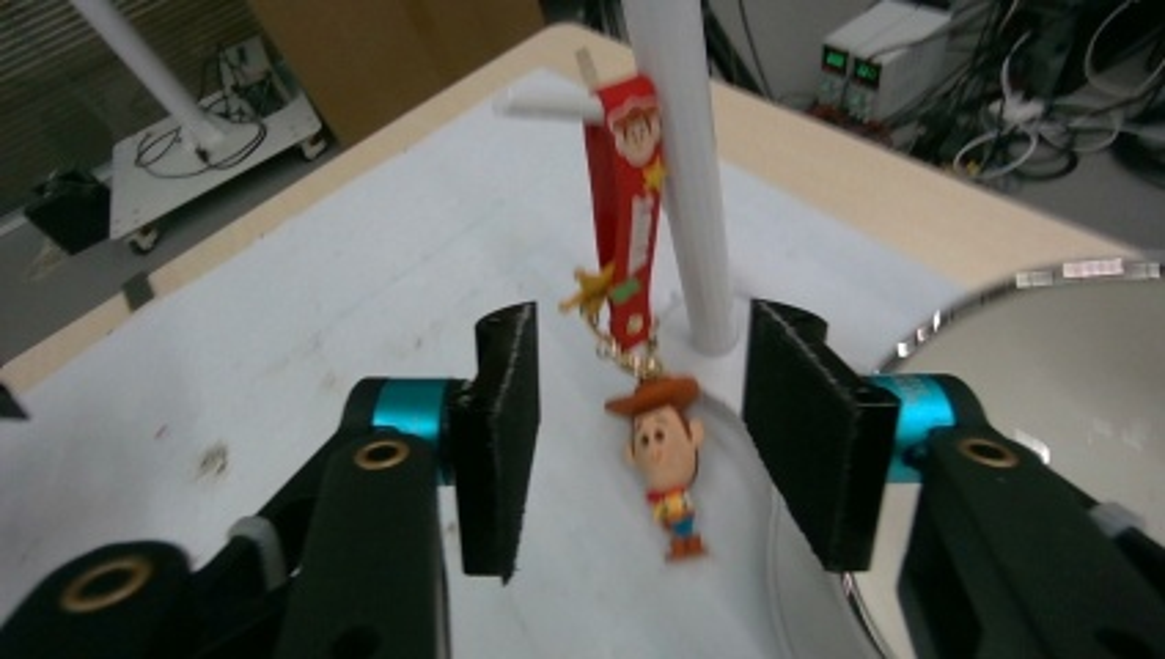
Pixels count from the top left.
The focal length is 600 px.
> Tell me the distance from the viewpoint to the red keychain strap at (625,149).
17.3 centimeters
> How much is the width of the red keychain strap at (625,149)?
2.0 centimeters
